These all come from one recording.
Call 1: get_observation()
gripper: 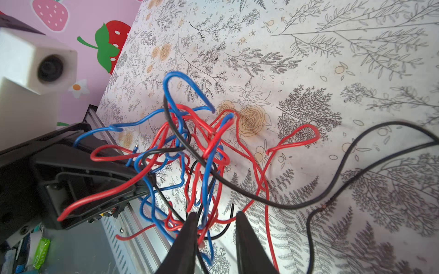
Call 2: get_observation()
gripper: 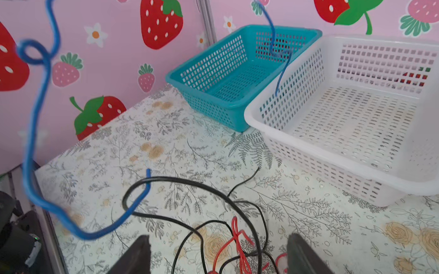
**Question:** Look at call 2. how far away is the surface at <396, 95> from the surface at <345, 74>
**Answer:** 111 mm

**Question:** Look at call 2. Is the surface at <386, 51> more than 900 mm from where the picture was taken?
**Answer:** nope

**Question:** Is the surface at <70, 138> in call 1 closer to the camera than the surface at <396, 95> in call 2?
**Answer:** yep

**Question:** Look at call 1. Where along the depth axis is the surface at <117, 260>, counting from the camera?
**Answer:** 278 mm

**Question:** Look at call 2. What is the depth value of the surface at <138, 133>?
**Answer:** 572 mm

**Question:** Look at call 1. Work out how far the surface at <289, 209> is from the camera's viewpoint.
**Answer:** 153 mm

